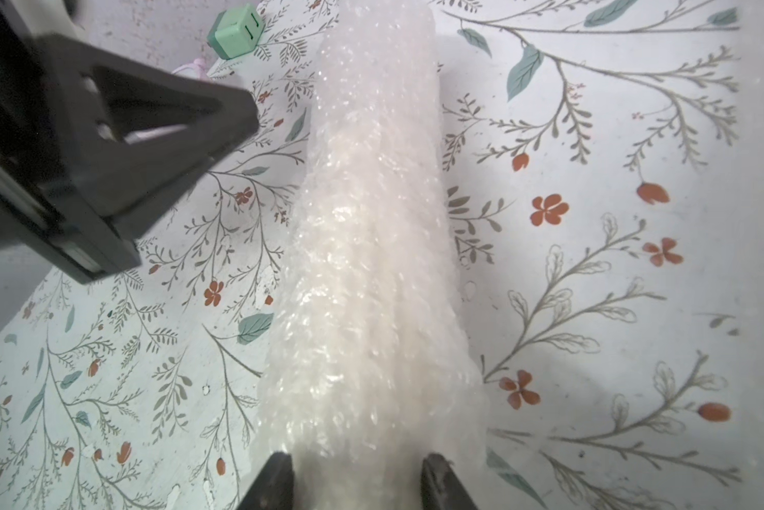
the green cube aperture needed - 61 millimeters
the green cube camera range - 349 millimeters
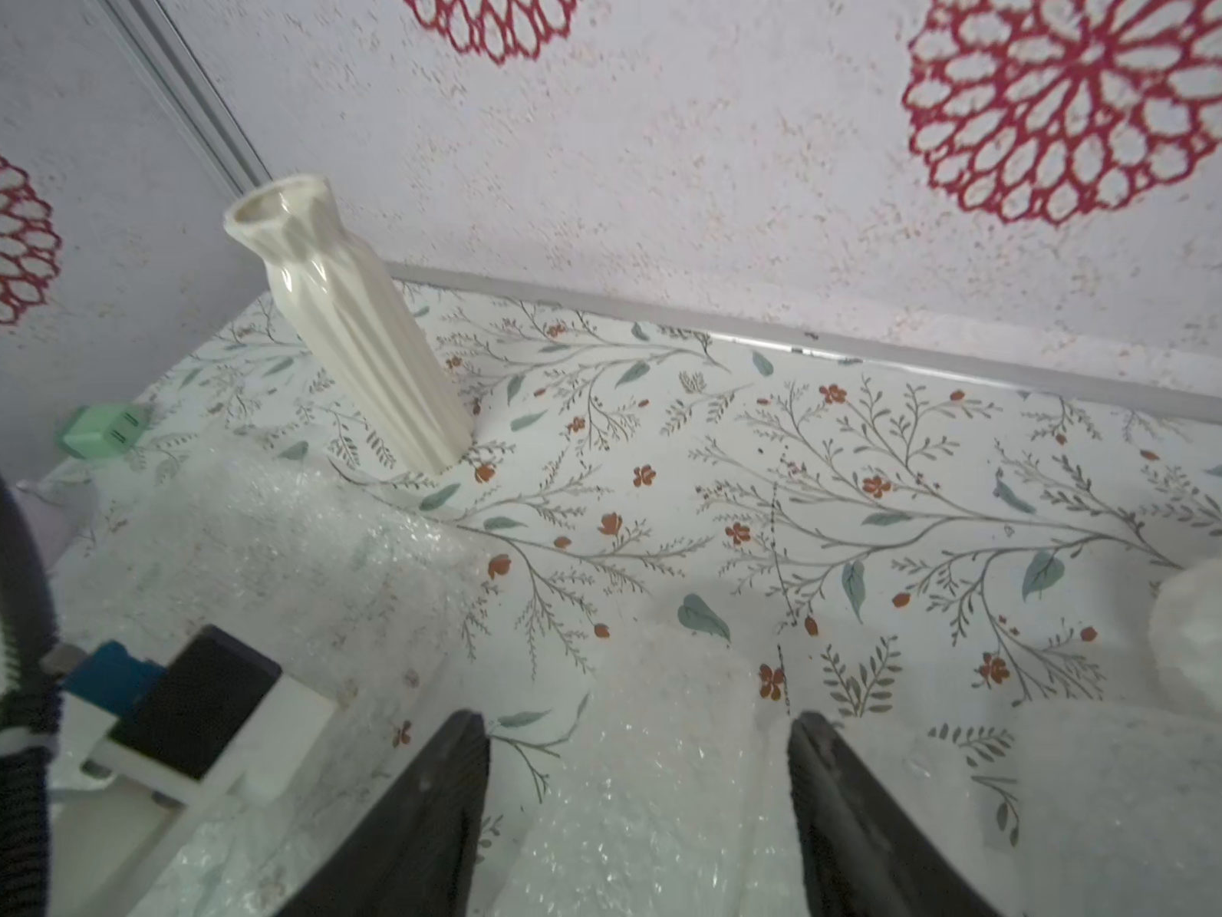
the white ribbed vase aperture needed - 57 millimeters
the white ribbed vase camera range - 273 millimeters
